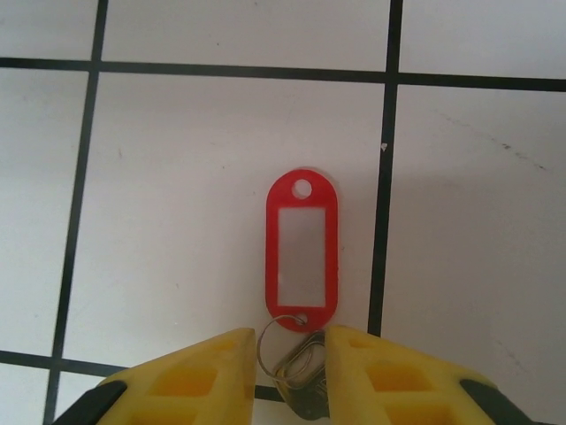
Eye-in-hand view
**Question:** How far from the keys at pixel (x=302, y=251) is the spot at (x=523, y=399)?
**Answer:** 7.5cm

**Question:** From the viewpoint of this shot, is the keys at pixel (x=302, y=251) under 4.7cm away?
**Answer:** no

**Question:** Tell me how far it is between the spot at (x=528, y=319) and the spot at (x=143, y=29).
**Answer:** 15.2cm

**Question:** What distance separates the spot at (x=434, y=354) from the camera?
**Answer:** 10.1cm

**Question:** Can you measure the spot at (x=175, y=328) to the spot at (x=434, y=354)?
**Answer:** 7.8cm

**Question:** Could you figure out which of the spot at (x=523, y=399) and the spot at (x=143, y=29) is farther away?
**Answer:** the spot at (x=143, y=29)

